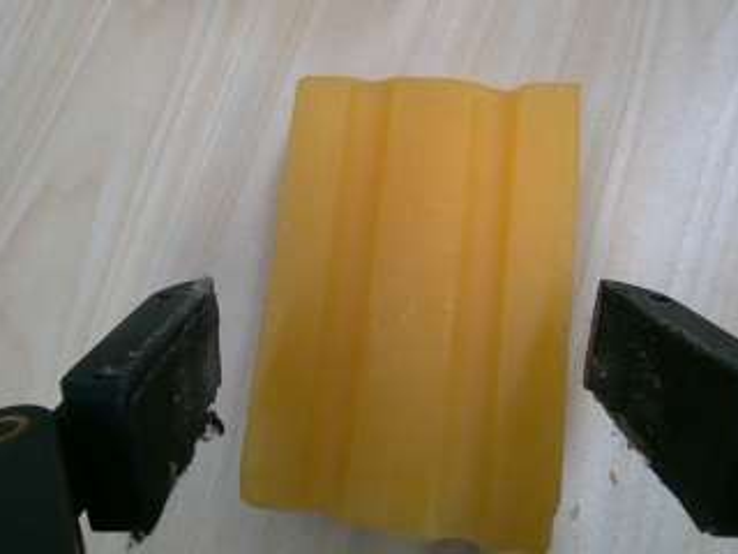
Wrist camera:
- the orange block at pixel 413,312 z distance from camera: 11.3 centimeters.
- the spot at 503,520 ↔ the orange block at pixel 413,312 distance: 4.7 centimeters.
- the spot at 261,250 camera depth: 15.5 centimeters.
